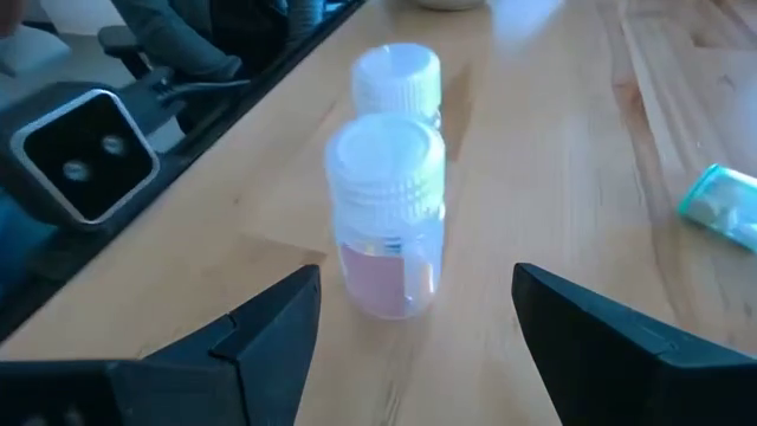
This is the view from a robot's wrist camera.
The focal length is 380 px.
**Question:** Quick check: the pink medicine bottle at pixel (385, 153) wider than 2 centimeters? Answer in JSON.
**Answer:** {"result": true}

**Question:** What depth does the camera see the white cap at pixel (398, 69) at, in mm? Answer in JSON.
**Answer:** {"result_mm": 132}

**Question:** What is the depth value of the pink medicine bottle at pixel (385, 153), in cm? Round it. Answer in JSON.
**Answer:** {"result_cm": 10}

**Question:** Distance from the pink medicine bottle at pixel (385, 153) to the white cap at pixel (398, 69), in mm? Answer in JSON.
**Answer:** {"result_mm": 49}

